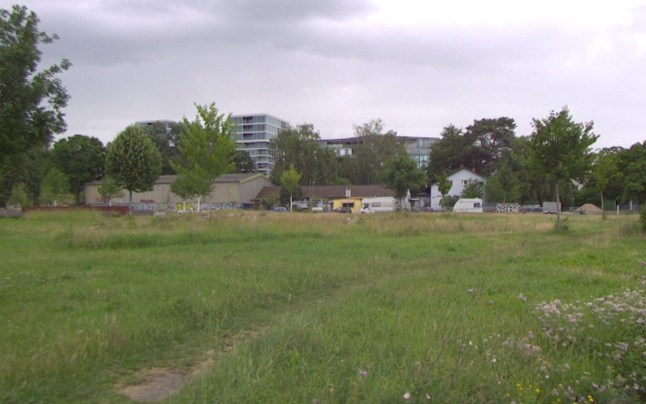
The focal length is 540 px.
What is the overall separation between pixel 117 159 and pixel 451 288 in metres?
40.4

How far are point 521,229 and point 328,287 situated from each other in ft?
65.6

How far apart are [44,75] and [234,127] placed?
36.7ft

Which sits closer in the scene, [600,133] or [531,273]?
[531,273]

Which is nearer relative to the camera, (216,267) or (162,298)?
(162,298)

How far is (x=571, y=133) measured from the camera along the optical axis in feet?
74.6

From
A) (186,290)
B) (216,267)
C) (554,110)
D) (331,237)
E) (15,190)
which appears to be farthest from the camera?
(15,190)

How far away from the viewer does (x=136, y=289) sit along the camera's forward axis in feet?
26.8

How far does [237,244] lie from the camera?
18063 mm

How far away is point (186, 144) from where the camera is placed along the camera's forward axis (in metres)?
30.9

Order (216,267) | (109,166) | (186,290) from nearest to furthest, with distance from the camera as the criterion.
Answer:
(186,290)
(216,267)
(109,166)

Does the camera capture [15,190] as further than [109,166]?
Yes

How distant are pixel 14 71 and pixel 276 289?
1875 cm

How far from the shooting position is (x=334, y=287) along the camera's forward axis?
9012mm

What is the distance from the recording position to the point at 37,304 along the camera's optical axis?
283 inches

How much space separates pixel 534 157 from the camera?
24098 millimetres

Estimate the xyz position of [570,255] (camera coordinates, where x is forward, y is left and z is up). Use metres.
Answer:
(13.67, -6.25, -1.29)

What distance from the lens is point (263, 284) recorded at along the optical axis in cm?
874

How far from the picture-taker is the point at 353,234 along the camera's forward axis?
21.2 meters

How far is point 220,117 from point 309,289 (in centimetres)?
2515

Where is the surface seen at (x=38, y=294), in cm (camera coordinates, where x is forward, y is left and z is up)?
(784, 409, -128)

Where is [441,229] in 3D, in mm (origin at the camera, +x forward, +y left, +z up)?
(25993, -5677, -1255)

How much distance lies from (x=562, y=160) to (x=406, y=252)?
12.5 metres
